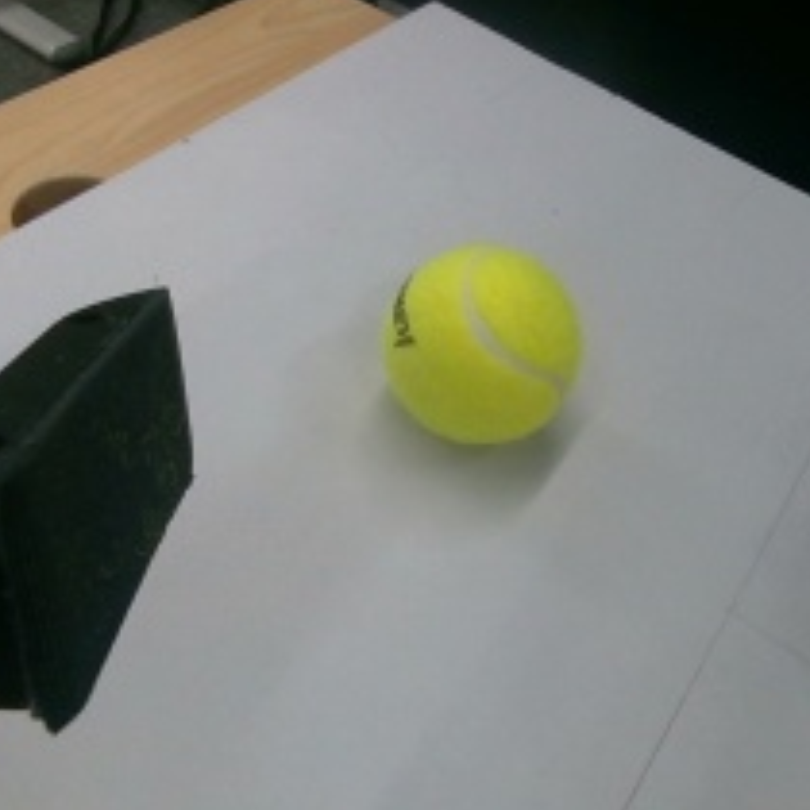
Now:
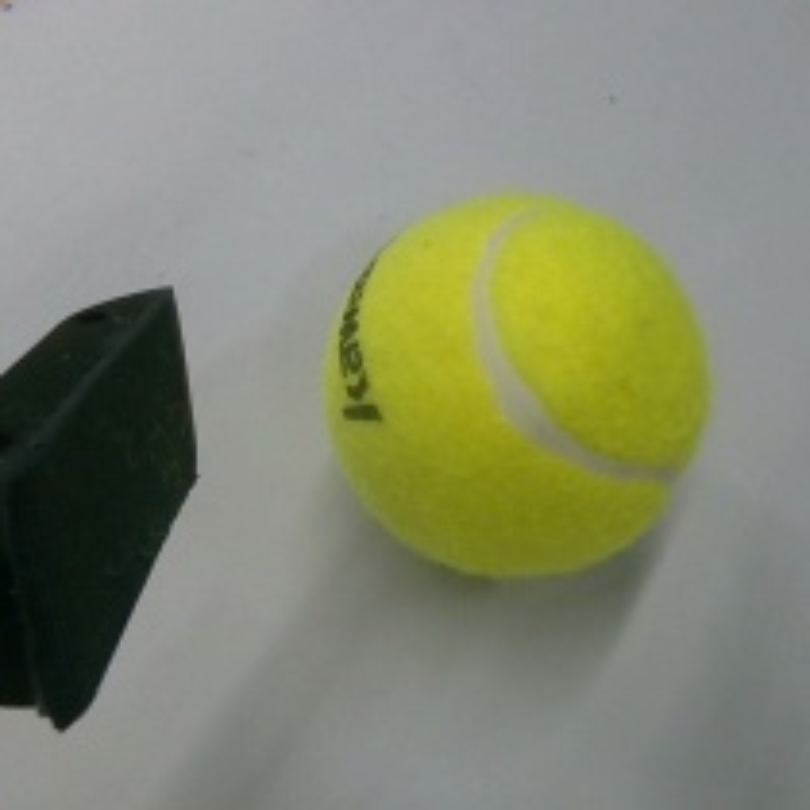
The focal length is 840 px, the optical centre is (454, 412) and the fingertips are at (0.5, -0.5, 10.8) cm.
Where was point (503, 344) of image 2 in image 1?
[473, 304]
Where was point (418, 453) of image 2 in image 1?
[432, 358]
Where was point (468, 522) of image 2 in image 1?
[456, 395]
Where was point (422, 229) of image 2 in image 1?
[435, 256]
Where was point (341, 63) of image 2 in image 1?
[386, 183]
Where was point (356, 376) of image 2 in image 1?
[403, 324]
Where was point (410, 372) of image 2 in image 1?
[430, 318]
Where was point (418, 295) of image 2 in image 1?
[434, 283]
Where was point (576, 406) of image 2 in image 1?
[507, 334]
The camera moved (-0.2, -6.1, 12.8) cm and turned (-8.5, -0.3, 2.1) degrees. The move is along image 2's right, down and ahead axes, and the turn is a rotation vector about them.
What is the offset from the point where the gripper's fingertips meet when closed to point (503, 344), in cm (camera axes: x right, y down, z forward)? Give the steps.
Match in image 1: (473, 304)
Lens distortion: small
Corrected for the turn = (473, 304) rotated by (8.5, 0.3, -2.1) degrees = (472, 173)
Parallax in y = 173 − 344 = -171 px
Pixels from centre = 173 − 412 = -239 px
Depth = (focal length × move down − pixels from centre × move ahead) / parallax = (840 × (-6.1) − (-239) × 12.8) / (-171) = (-5124 − (-3059.2)) / (-171) = -2064.8 / (-171) = 12.1 cm
Right of the camera = (x − centre x) × depth / focal length = (503 − 454) × 12.1 / 840 = 0.7 cm
Down from the camera = (y − centre y) × depth / focal length = (344 − 412) × 12.1 / 840 = -1.0 cm
From the fingertips = (right, down, depth) − fingertips = (0.7, -1.0, 12.1) − (0.5, -0.5, 10.8) = (0.2, -0.5, 1.3) cm
Between the fingers? maybe
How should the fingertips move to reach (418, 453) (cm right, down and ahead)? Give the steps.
Match in image 1: (432, 358)
Lens distortion: small
Corrected for the turn = (432, 358) rotated by (8.5, 0.3, -2.1) degrees = (432, 232)
Parallax in y = 232 − 453 = -221 px
Pixels from centre = 232 − 412 = -180 px
Depth = (focal length × move down − pixels from centre × move ahead) / parallax = (840 × (-6.1) − (-180) × 12.8) / (-221) = (-5124 − (-2304)) / (-221) = -2820 / (-221) = 12.8 cm
Right of the camera = (x − centre x) × depth / focal length = (418 − 454) × 12.8 / 840 = -0.5 cm
Down from the camera = (y − centre y) × depth / focal length = (453 − 412) × 12.8 / 840 = 0.6 cm
From the fingertips = (right, down, depth) − fingertips = (-0.5, 0.6, 12.8) − (0.5, -0.5, 10.8) = (-1.0, 1.1, 2.0) cm
Between the fingers? no
